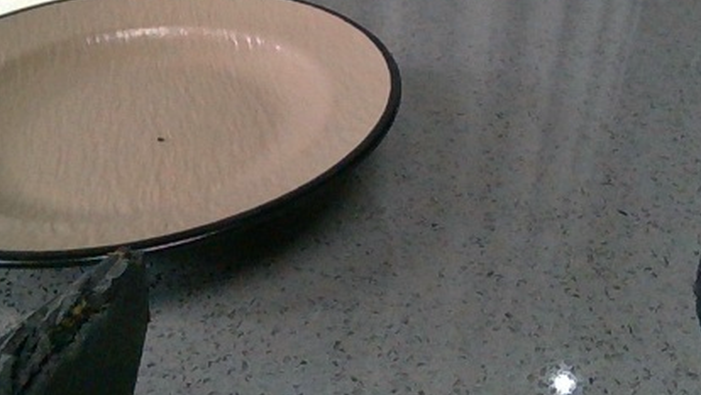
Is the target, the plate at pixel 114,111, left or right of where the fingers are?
left
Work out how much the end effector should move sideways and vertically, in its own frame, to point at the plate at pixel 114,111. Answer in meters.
0.120 meters to the left, then 0.085 meters down
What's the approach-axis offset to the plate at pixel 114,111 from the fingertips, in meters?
0.199 meters
